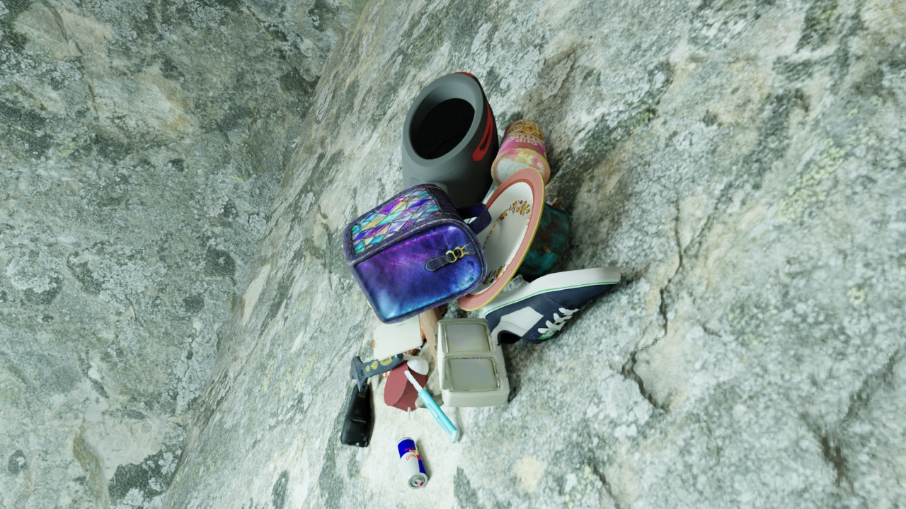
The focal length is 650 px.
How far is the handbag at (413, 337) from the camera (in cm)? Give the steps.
Edges: (372, 334), (435, 334)
Physical size ~ 12.0 cm
Size in pixels = 435 - 372 = 63 px
Depth = focal length * physical size / size in pixels = 650 * 12.0 / 63 = 123.8 cm
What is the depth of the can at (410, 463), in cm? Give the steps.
Edges: (402, 438), (420, 487)
Physical size ~ 8.5 cm
Size in pixels = sqrt((420 - 402)**2 + (487 - 438)**2) = 52 px
Depth = focal length * physical size / size in pixels = 650 * 8.5 / 52 = 106.2 cm
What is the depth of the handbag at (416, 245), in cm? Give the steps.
Edges: (358, 284), (489, 213)
Physical size ~ 22.6 cm
Size in pixels = sqrt((489 - 358)**2 + (284 - 213)**2) = 149 px
Depth = focal length * physical size / size in pixels = 650 * 22.6 / 149 = 98.6 cm
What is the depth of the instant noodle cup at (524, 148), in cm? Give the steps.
Edges: (533, 121), (497, 185)
Physical size ~ 12.5 cm
Size in pixels = sqrt((533 - 497)**2 + (185 - 121)**2) = 73 px
Depth = focal length * physical size / size in pixels = 650 * 12.5 / 73 = 111.3 cm
